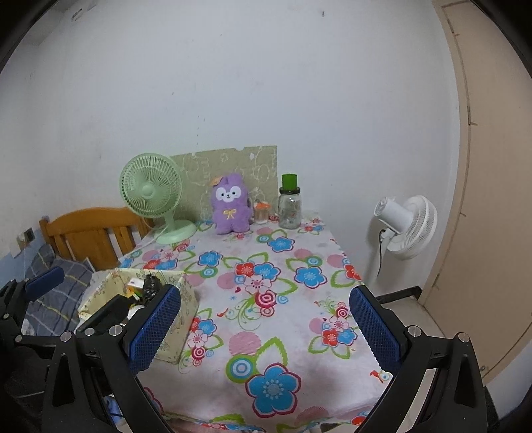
Question: Moving from the green fan seen at 150,181 to the purple plush, does the horizontal pixel coordinate increase?
Answer: yes

Question: In the camera view, does sliding the white fan seen at 411,223 away from the green fan seen at 150,181 mean moving it right or left?
Answer: right

Question: After turning the image a quarter turn counterclockwise, would the purple plush sit below or above the white fan seen at 411,223?
Answer: below

